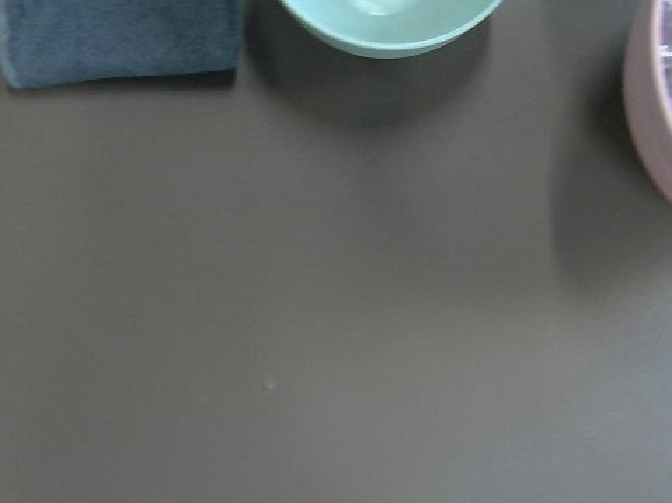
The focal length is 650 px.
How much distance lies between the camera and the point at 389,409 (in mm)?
340

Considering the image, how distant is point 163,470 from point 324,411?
0.09 metres

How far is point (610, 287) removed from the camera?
0.35 m

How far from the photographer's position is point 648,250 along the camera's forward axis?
347mm

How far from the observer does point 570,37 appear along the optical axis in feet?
1.17

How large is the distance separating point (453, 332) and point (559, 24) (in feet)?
0.59

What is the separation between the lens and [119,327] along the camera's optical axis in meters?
0.34

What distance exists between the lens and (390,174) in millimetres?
350

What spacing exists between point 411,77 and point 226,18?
10.6cm

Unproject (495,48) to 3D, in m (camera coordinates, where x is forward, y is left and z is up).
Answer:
(0.357, -0.087, 0.111)

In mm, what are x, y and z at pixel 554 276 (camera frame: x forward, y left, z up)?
(346, -117, -14)

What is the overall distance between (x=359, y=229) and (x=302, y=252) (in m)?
0.03

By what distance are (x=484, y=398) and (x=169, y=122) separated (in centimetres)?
22.4

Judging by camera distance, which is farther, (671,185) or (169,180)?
(169,180)

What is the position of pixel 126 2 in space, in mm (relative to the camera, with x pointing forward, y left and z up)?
(359, 114, 137)

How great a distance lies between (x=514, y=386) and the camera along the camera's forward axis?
341mm

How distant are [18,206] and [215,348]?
130 mm

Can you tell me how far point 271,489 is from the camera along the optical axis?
33.6 centimetres

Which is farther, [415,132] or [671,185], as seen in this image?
[415,132]

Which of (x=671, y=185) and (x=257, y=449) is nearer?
(x=671, y=185)

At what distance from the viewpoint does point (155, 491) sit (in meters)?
0.34
